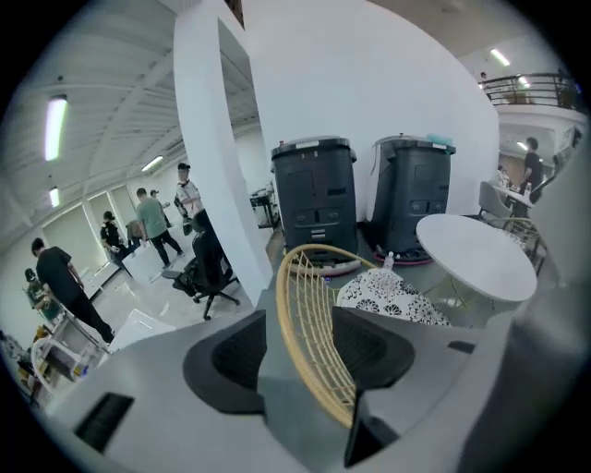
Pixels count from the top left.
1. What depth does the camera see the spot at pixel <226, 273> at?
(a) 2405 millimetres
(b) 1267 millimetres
b
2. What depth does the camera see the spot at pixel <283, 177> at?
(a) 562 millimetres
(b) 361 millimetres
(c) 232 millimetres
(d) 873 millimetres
d
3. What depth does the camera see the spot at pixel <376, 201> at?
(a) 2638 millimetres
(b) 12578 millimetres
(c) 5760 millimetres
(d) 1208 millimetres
d
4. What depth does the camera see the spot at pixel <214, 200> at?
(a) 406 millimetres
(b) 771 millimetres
b
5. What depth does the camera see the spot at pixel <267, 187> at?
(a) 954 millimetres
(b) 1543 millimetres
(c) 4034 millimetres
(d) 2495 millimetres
d
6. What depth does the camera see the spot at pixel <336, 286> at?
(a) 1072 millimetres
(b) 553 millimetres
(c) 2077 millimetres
a
